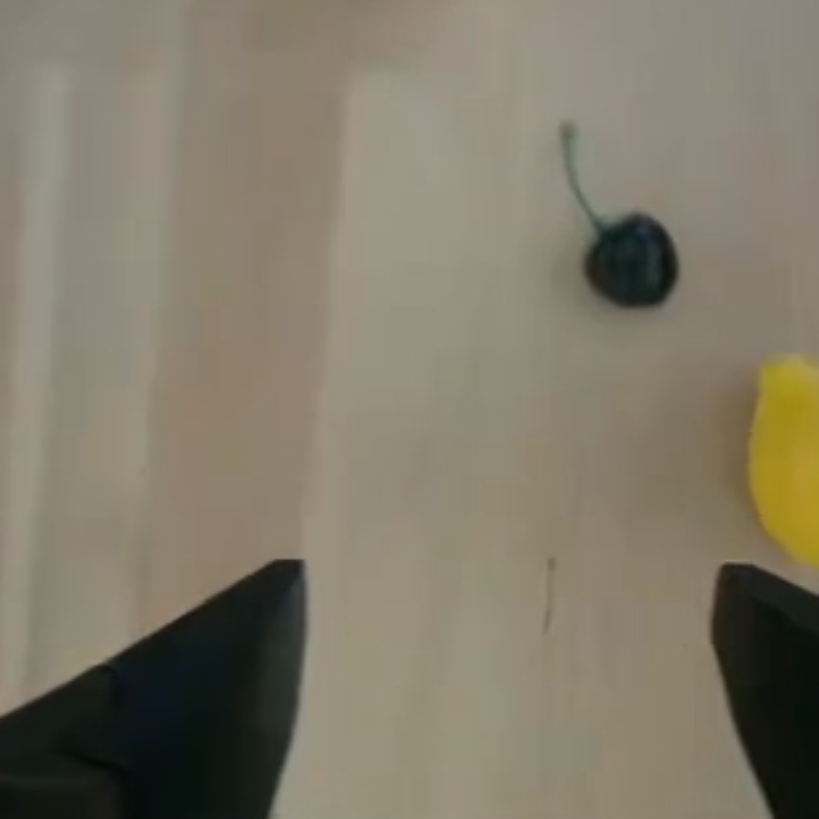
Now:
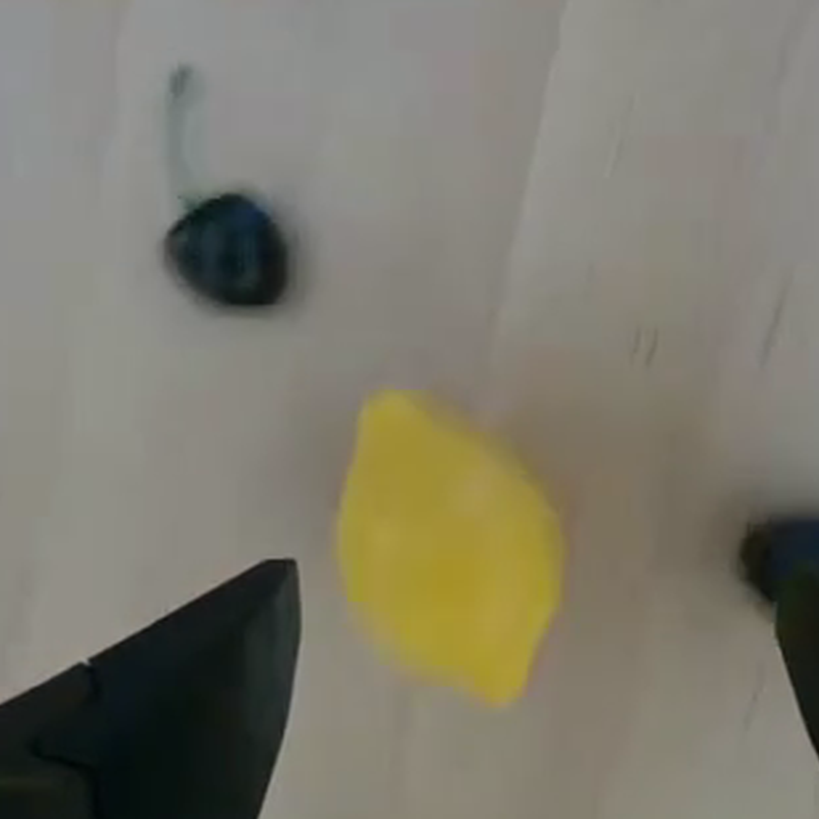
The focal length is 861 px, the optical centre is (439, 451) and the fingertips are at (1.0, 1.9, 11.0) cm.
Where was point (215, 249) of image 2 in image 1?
[626, 260]
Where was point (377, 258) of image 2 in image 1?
[738, 253]
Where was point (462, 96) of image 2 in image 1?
[794, 115]
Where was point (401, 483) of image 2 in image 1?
[800, 427]
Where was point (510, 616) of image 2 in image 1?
out of view
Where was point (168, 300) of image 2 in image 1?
[570, 308]
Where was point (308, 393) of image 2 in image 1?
[687, 369]
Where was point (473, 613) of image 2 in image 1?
out of view
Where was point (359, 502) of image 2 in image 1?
[772, 449]
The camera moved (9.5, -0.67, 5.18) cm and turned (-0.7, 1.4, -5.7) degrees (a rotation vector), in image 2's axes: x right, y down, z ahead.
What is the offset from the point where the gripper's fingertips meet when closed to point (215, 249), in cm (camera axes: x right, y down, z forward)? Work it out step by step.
In image 1: (626, 260)
Lens distortion: small
Corrected for the turn = (626, 260) rotated by (0.7, -1.4, 5.7) degrees = (623, 268)
Disparity in x = 623 - 215 = 408 px
Pixels from centre = 623 - 439 = 184 px
Depth = (focal length * move right - pixels from centre * move ahead) / disparity = (861 * 9.5 - 184 * 5.18) / 408 = (8179.5 - 953.12) / 408 = 7226.38 / 408 = 17.7 cm
Right of the camera = (x - centre x) * depth / focal length = (215 - 439) * 17.7 / 861 = -4.6 cm
Down from the camera = (y - centre y) * depth / focal length = (249 - 451) * 17.7 / 861 = -4.2 cm
Offset = (right, down, depth) - fingertips = (-4.6, -4.2, 17.7) - (1.0, 1.9, 11.0) = (-5.6, -6.1, 6.7) cm
Between the fingers? no
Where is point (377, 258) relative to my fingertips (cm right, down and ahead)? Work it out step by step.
In image 1: (738, 253)
Lens distortion: small
Corrected for the turn = (738, 253) rotated by (0.7, -1.4, 5.7) degrees = (734, 273)
Disparity in x = 734 - 377 = 357 px
Pixels from centre = 734 - 439 = 295 px
Depth = (focal length * move right - pixels from centre * move ahead) / disparity = (861 * 9.5 - 295 * 5.18) / 357 = (8179.5 - 1528.1) / 357 = 6651.4 / 357 = 18.6 cm
Right of the camera = (x - centre x) * depth / focal length = (377 - 439) * 18.6 / 861 = -1.3 cm
Down from the camera = (y - centre y) * depth / focal length = (258 - 451) * 18.6 / 861 = -4.2 cm
Offset = (right, down, depth) - fingertips = (-1.3, -4.2, 18.6) - (1.0, 1.9, 11.0) = (-2.3, -6.1, 7.6) cm
Between the fingers? no
